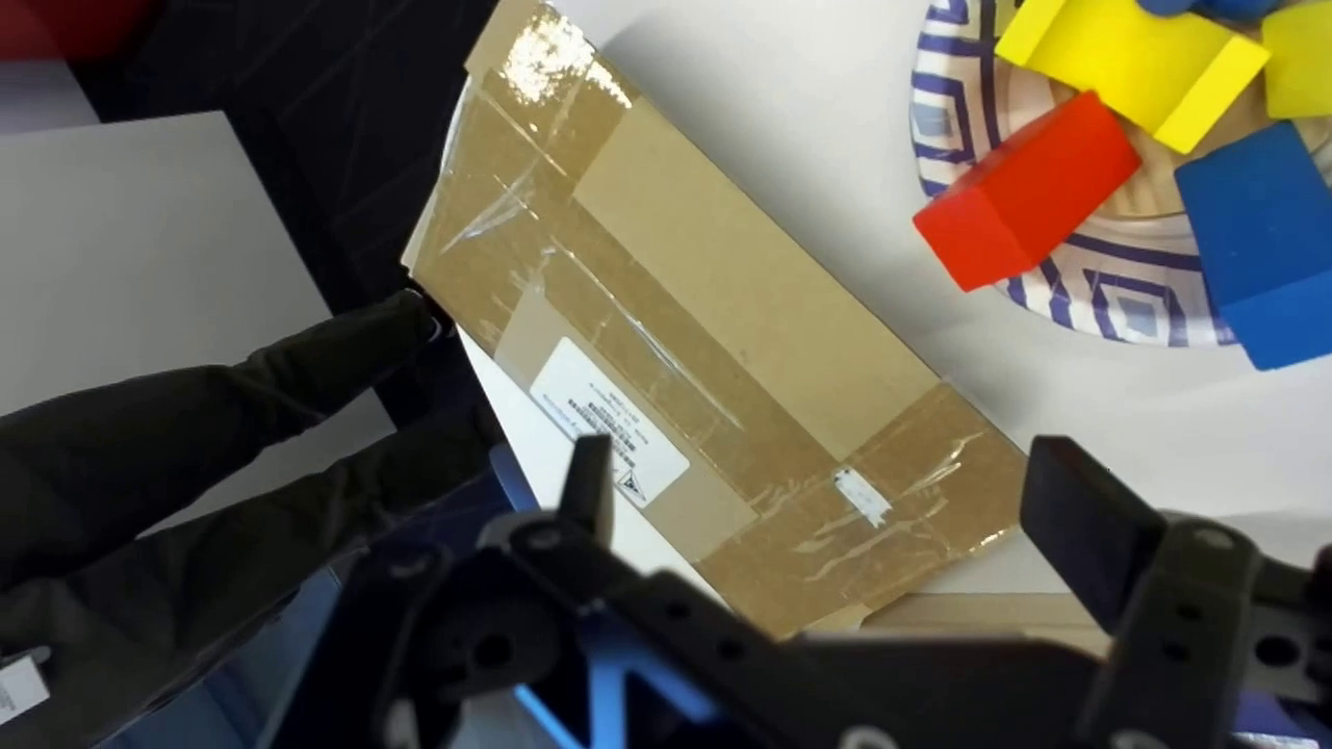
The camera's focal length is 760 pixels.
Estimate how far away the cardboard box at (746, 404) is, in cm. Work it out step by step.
True size ~ 24.7 cm
Edge pixels: (453, 125), (926, 576)
Apparent size = sqrt((926 - 453)**2 + (576 - 125)**2) = 654 px
Depth = focal length * true size / apparent size = 760 * 24.7 / 654 = 28.7 cm
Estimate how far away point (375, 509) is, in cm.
115.1
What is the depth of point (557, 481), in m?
0.447
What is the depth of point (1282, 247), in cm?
18.8
